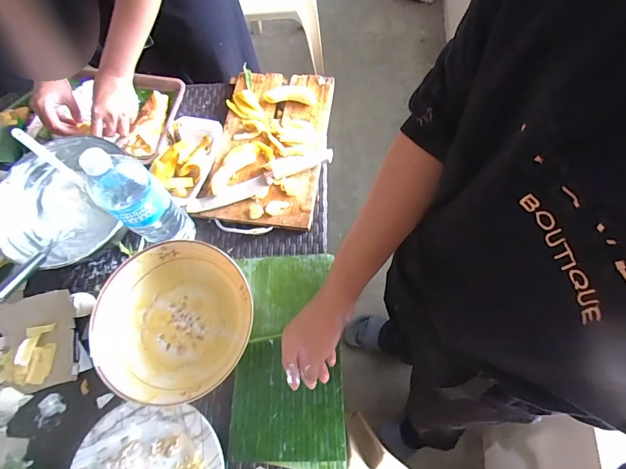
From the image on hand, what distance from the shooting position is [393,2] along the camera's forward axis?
69.04 inches

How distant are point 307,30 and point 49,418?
1413 mm

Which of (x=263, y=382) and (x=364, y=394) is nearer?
(x=263, y=382)

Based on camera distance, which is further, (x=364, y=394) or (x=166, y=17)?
(x=364, y=394)

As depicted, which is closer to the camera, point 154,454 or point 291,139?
point 154,454

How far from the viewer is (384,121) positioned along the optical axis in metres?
1.529

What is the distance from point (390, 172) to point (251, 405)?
16.01 inches

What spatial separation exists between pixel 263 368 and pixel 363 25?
64.92 inches

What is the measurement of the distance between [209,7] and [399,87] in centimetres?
101.4

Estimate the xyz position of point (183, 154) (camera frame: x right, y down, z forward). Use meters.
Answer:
(-0.236, -0.145, 0.672)

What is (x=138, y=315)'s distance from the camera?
1.979 feet

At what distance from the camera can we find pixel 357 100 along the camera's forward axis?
5.101 ft

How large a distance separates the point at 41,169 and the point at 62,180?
36 millimetres

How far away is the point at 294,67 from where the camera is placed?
197.8cm

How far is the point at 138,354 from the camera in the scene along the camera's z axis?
1.918 feet

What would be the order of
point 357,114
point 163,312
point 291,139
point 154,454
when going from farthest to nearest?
point 357,114 > point 291,139 > point 163,312 > point 154,454

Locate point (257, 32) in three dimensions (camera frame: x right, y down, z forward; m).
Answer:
(-0.254, -0.931, 1.702)

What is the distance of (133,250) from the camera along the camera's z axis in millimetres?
657

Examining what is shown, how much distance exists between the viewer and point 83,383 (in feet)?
1.902

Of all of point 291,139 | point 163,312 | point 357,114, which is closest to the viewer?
point 163,312

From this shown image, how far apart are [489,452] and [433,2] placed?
73.51 inches

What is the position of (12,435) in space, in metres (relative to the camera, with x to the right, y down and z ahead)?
(-0.451, 0.303, 0.555)

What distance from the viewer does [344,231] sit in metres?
1.407
